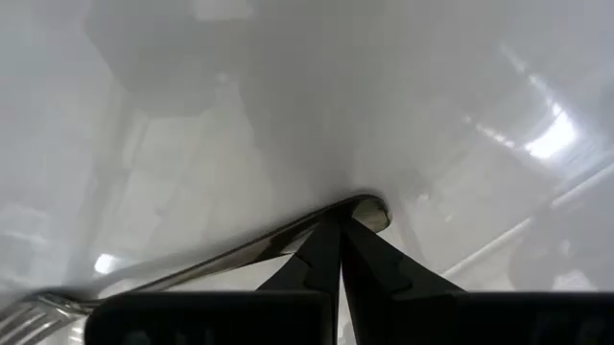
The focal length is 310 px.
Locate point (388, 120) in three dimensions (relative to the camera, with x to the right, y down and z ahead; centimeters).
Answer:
(2.2, -1.6, 8.6)

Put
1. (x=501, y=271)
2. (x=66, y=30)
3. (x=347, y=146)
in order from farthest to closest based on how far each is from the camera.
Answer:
(x=501, y=271), (x=347, y=146), (x=66, y=30)

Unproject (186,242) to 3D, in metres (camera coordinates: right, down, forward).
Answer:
(-0.046, 0.025, 0.115)

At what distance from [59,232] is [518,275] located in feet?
0.622

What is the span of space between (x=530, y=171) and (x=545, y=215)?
0.027 metres

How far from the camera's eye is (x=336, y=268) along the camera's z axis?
0.069 metres

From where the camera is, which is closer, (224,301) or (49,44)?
(224,301)

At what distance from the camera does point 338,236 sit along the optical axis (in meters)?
0.087

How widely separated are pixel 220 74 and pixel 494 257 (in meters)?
0.130

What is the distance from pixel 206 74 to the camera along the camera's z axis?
7.6 cm

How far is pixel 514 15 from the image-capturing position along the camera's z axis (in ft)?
0.232

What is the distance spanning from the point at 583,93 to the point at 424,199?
52 mm

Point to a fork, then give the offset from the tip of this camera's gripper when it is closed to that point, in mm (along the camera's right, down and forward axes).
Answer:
(221,259), offset (-44, 13, 10)

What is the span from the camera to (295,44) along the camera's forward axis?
2.85 inches

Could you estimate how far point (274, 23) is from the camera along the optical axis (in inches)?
2.73

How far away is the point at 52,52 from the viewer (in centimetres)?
7.0

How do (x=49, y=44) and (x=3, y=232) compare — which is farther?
(x=3, y=232)

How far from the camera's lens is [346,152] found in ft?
0.305
